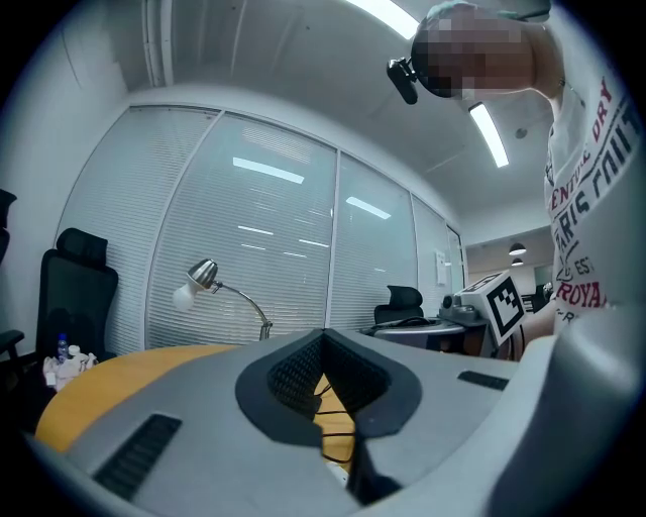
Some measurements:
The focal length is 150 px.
proximity winner the lamp at (201, 275) vs the point at (221, 249):
The lamp at (201, 275)
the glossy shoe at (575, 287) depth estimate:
Not in the image
